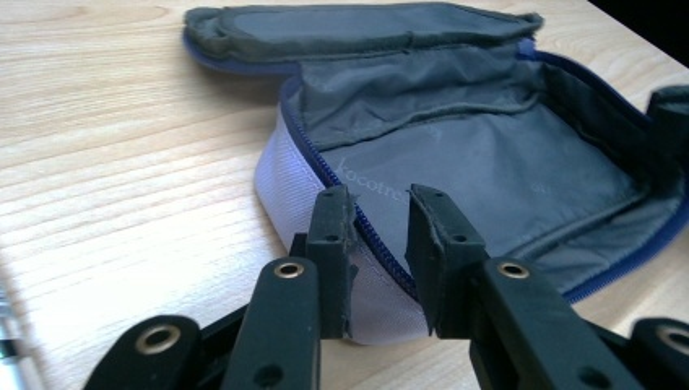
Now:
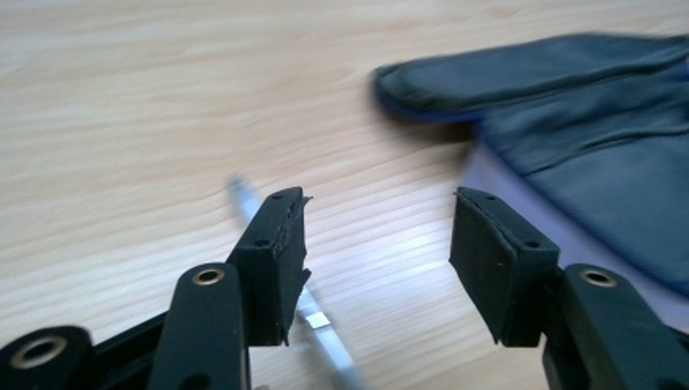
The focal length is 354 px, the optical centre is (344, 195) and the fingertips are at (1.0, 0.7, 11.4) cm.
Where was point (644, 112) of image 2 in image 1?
[482, 88]
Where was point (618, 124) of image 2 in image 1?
[454, 97]
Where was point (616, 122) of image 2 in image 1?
[452, 95]
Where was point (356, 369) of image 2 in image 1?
out of view
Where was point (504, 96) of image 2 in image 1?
[322, 49]
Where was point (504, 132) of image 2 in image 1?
[320, 93]
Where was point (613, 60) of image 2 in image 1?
[455, 27]
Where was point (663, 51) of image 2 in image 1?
[503, 25]
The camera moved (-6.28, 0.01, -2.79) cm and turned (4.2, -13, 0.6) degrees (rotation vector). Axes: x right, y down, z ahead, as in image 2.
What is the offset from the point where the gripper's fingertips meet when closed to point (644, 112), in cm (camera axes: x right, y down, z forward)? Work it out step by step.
Match in image 1: (482, 88)
Lens distortion: small
Without the rotation = (482, 88) rotated by (-4.2, 13, -0.6) degrees = (580, 102)
Shift in x = 580 − 644 = -64 px
Pixels from centre = 580 − 344 = 236 px
Depth = (focal length × move right − pixels from centre × move ahead) / shift = (354 × (-6.28) − 236 × (-2.79)) / (-64) = (-2223.12 − (-658.44)) / (-64) = -1564.68 / (-64) = 24.4 cm
Right of the camera ≈ 20.9 cm
Down from the camera ≈ -5.8 cm
From the fingertips = (right, down, depth) − fingertips = (20.9, -5.8, 24.4) − (1.0, 0.7, 11.4) = (19.9, -6.5, 13.0) cm
Would closing now pinch that exact spot? no
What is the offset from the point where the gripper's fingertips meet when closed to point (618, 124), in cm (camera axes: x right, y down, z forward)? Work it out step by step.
Match in image 1: (454, 97)
Lens distortion: small
Without the rotation = (454, 97) rotated by (-4.2, 13, -0.6) degrees = (546, 114)
Shift in x = 546 − 618 = -72 px
Pixels from centre = 546 − 344 = 202 px
Depth = (focal length × move right − pixels from centre × move ahead) / shift = (354 × (-6.28) − 202 × (-2.79)) / (-72) = (-2223.12 − (-563.58)) / (-72) = -1659.54 / (-72) = 23.0 cm
Right of the camera ≈ 18.0 cm
Down from the camera ≈ -4.7 cm
From the fingertips = (right, down, depth) − fingertips = (18.0, -4.7, 23.0) − (1.0, 0.7, 11.4) = (17.0, -5.4, 11.6) cm
Would closing now pinch that exact spot? no
